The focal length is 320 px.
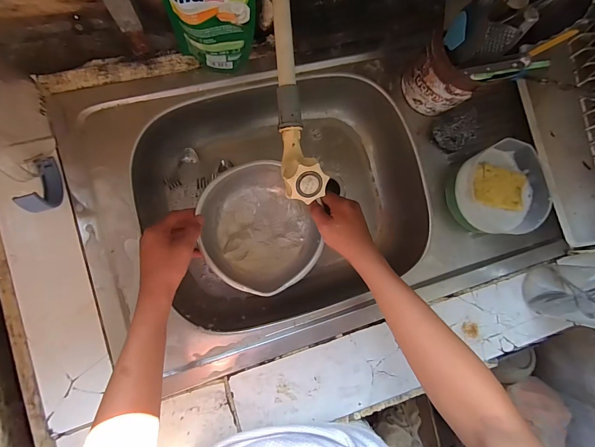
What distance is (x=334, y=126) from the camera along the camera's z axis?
647mm

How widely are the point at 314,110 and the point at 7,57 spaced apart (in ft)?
1.61

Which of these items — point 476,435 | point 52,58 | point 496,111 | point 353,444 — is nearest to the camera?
point 476,435

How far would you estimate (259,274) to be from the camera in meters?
0.53

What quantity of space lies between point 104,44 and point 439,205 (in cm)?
60.5

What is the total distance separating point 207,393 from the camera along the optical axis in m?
0.47

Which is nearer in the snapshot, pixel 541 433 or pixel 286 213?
pixel 286 213

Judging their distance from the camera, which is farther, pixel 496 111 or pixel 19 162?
pixel 496 111

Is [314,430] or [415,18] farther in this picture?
[415,18]

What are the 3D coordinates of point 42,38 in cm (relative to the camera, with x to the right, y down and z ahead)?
(-38.1, -27.6, 46.5)

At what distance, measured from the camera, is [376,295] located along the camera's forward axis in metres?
0.43

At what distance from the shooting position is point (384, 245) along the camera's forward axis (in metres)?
0.64

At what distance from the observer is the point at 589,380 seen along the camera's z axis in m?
0.92

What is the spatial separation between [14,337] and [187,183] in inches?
12.98

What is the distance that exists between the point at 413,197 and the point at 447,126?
13.2cm

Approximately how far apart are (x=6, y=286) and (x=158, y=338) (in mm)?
247

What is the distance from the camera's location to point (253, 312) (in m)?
0.56

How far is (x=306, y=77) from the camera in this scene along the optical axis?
1.768 feet

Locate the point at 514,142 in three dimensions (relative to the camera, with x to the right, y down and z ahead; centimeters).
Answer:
(36.0, -13.4, 54.6)

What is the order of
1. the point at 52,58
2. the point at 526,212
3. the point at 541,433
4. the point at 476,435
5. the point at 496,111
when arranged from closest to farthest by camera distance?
the point at 476,435 → the point at 52,58 → the point at 526,212 → the point at 496,111 → the point at 541,433

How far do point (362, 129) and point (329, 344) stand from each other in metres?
0.41

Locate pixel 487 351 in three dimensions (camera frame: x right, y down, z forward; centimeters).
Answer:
(32.0, 21.4, 55.9)

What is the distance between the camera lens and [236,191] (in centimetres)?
54.0
